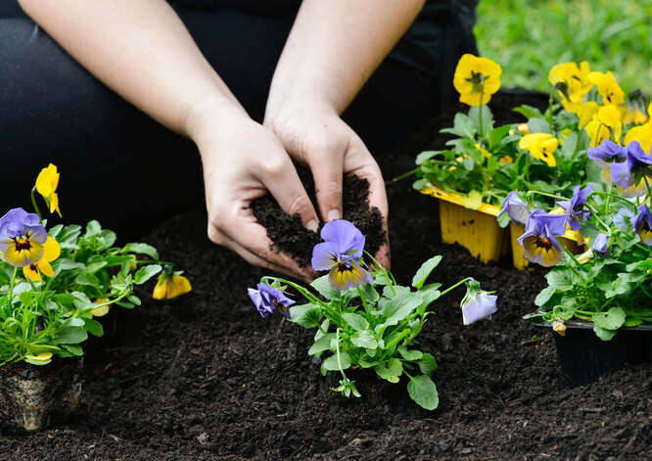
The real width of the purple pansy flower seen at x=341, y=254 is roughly 4.1 cm.
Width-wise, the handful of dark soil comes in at 10.6 cm.
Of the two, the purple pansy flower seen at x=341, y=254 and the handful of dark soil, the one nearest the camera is the purple pansy flower.
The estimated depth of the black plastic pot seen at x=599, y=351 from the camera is 88.0 cm.
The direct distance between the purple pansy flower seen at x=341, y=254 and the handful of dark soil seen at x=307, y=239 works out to 13.7 cm.
